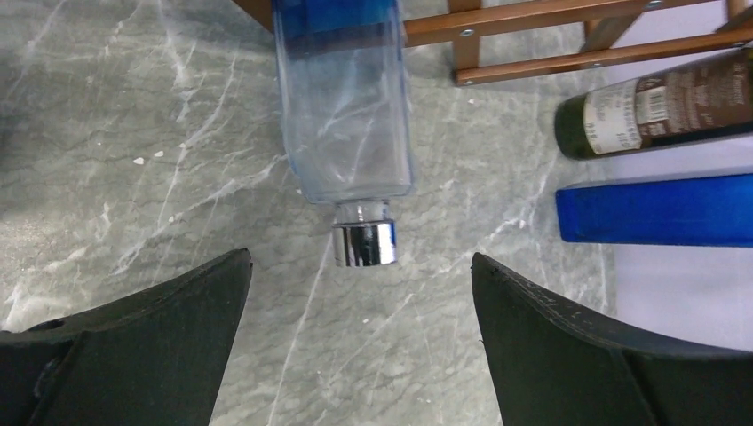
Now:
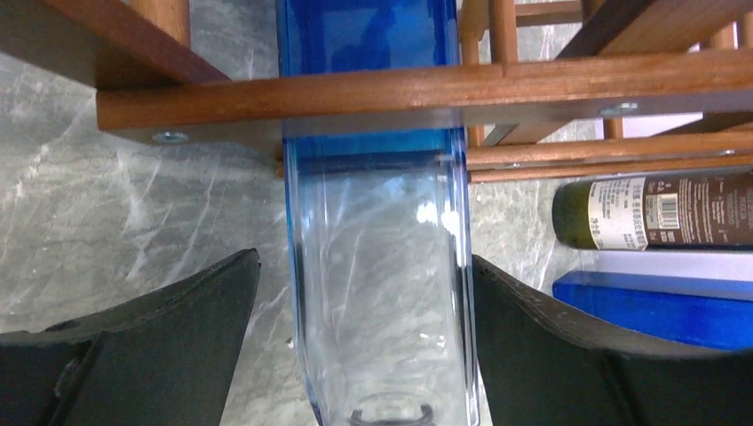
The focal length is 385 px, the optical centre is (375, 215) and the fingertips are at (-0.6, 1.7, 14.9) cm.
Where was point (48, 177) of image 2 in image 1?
[123, 44]
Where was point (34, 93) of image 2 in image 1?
out of view
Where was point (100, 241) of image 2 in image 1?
[158, 92]
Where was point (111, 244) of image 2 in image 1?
[165, 95]
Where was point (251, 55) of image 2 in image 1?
out of view
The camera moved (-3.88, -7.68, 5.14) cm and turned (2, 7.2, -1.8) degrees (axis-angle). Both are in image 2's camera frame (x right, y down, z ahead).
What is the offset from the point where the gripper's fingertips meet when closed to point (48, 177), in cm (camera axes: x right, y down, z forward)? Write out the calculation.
Same point in image 1: (123, 44)
Lens distortion: small
Without the rotation = (123, 44) rotated by (-2, -7.2, 1.8) degrees = (58, 35)
Disparity in y = 35 - 177 = -142 px
Pixels from centre = 35 - 215 = -180 px
Depth = (focal length * move down - pixels from centre * move ahead) / disparity = (385 * (-7.68) - (-180) * 5.14) / (-142) = (-2956.8 - (-925.2)) / (-142) = -2031.6 / (-142) = 14.3 cm
Right of the camera: about -12.3 cm
Down from the camera: about -1.4 cm
From the fingertips = (right, down, depth) - fingertips = (-12.3, -1.4, 14.3) - (-0.6, 1.7, 14.9) = (-11.7, -3.1, -0.6) cm
Between the fingers? no
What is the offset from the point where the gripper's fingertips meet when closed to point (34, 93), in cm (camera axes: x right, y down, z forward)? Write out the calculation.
Same point in image 1: out of view, so can't triangulate
Depth: about 13.7 cm
Right of the camera: about -12.3 cm
Down from the camera: about -4.4 cm
From the fingertips = (right, down, depth) - fingertips = (-12.3, -4.4, 13.7) - (-0.6, 1.7, 14.9) = (-11.7, -6.1, -1.2) cm
Between the fingers? no
